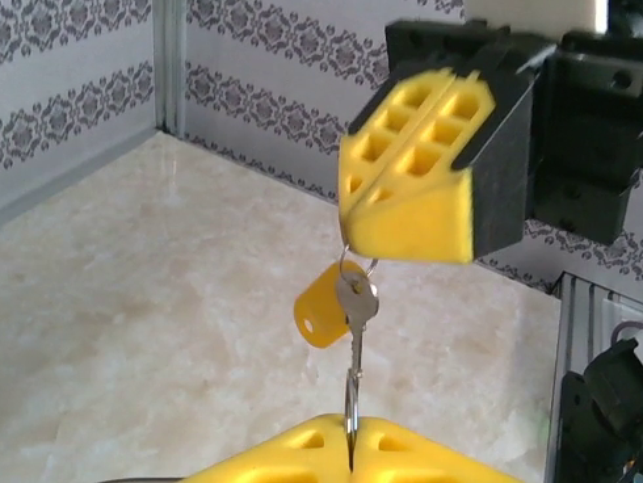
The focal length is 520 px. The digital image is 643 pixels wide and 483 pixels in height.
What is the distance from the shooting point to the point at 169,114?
0.941 m

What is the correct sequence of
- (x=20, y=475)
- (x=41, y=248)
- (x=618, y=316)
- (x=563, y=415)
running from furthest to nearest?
1. (x=618, y=316)
2. (x=41, y=248)
3. (x=563, y=415)
4. (x=20, y=475)

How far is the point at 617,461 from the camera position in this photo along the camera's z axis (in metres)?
0.494

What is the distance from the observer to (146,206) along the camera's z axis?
74.5cm

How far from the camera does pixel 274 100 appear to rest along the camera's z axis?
2.831ft

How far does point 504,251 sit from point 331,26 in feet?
1.436

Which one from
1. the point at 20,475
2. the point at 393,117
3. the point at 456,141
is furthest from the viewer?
the point at 20,475

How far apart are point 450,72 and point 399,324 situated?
1.678ft

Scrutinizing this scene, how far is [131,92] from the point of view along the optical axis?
33.97 inches

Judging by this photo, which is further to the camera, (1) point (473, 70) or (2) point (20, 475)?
(2) point (20, 475)

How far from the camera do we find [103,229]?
0.693 metres

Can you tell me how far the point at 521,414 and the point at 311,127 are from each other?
53.9 cm

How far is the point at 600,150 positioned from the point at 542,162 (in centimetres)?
2.1

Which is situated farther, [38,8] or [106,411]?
[38,8]

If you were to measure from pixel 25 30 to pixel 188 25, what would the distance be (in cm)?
26.9

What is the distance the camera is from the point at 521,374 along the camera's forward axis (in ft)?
2.041

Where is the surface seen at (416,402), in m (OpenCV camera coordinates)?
(0.106, 0.179, 0.565)

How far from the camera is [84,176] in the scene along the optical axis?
77.5 centimetres

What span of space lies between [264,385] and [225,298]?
13.2 centimetres

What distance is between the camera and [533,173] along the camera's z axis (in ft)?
0.612

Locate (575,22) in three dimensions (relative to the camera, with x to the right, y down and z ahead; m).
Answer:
(0.084, -0.073, 0.168)

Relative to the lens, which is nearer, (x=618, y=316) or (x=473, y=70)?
(x=473, y=70)

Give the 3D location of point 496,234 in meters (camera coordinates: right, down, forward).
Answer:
(0.058, -0.002, 0.169)
